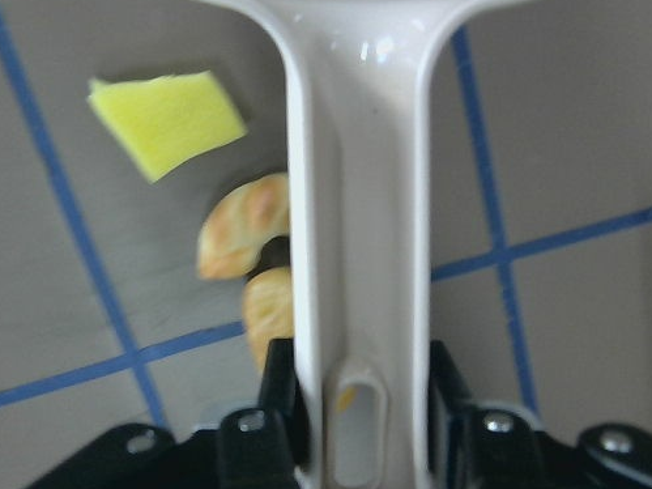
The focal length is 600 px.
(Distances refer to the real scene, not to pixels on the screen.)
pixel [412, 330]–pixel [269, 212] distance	18.5 cm
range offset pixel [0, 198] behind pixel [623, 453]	22.7 cm
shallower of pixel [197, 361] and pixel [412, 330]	Pixel [412, 330]
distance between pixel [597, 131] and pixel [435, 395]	29.0 cm
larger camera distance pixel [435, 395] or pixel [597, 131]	Pixel [597, 131]
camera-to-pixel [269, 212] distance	32.1 cm
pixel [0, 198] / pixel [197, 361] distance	14.5 cm
